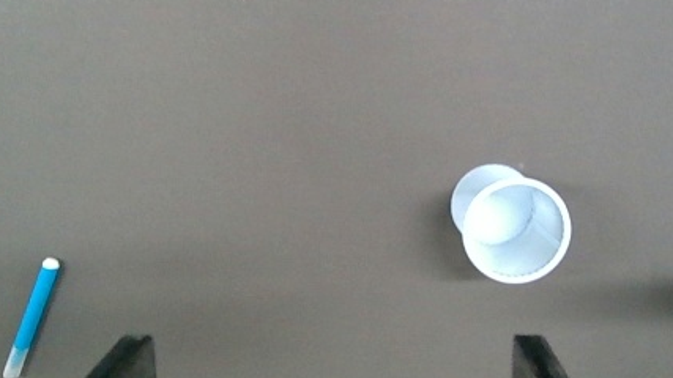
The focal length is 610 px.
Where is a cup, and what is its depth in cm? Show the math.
Location: (513, 219)
Endpoints: (453, 199), (563, 254)
Span in pixels = √((563 - 453)² + (254 - 199)²) = 123 px
True span ≈ 11.1 cm
Depth = focal length · true span / span in pixels = 610 · 11.1 / 123 = 55.0 cm
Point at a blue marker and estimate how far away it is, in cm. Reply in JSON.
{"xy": [51, 266], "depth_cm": 59.7}
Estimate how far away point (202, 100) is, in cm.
58.3
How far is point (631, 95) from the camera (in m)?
0.586
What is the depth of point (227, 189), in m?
0.596
